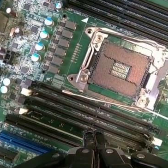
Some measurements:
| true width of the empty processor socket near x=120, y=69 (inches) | 2.3 |
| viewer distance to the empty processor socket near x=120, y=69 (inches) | 7.9 |
